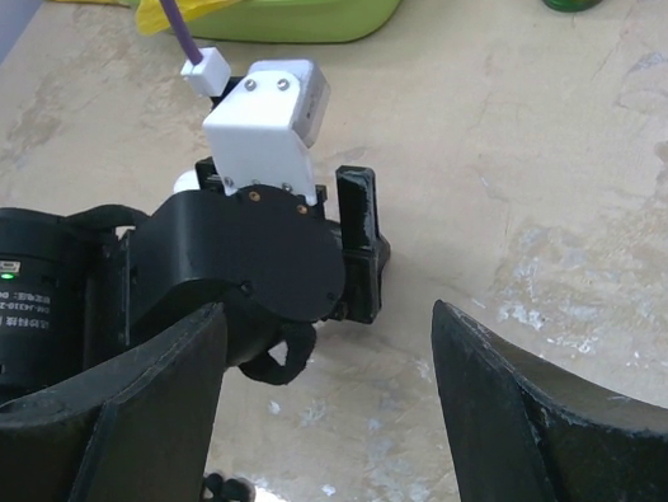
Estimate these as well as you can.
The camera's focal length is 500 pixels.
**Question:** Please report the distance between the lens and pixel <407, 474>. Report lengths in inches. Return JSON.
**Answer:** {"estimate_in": 12.9}

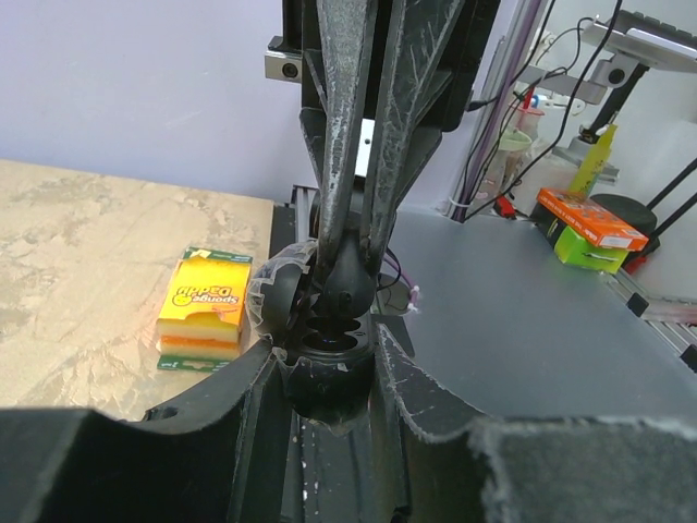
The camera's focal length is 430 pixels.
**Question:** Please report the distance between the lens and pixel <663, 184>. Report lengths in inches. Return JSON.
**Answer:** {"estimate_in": 94.1}

